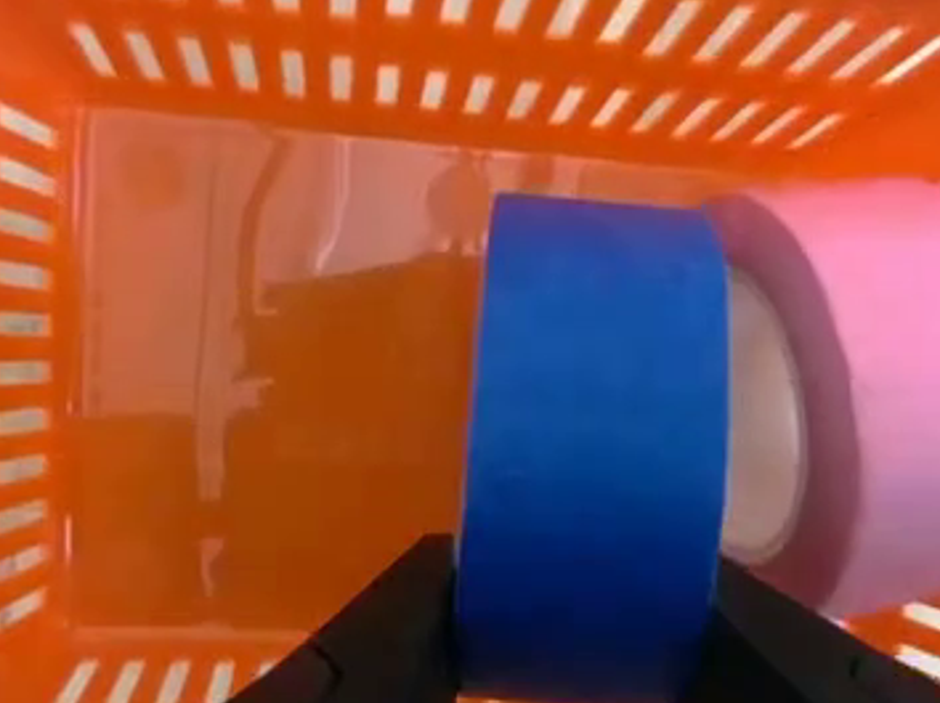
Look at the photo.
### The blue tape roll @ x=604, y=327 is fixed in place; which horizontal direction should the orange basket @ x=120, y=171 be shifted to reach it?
right

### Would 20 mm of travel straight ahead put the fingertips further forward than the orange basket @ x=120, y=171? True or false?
false

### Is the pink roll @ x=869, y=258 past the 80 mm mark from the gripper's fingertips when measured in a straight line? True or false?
false

